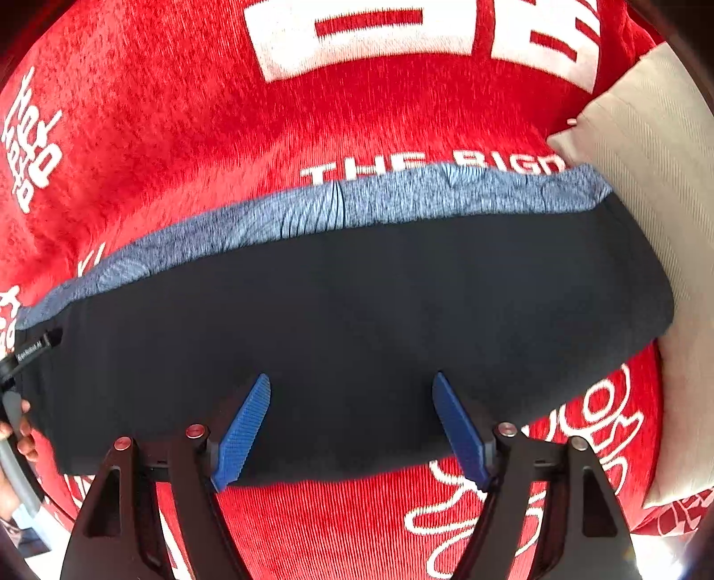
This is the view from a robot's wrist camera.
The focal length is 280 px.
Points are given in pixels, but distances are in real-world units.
If I drew a straight line from the spot at pixel (566, 260) to the spot at pixel (510, 384), how long would it be?
9.1cm
How far are the spot at pixel (440, 345) and the spot at pixel (341, 362) from each other?
5.0cm
How far does the camera sit from the spot at pixel (440, 345)?
12.9cm
Using depth, how far is the spot at pixel (545, 367) from the spot at pixel (360, 441)?
10.6cm
Distance of the spot at pixel (358, 299) from the lens?
13.8cm
Less than 33cm from the camera: is that where the spot at pixel (341, 362) is?
yes
What's the z-distance of the spot at pixel (566, 260) from the camera?
13.5cm
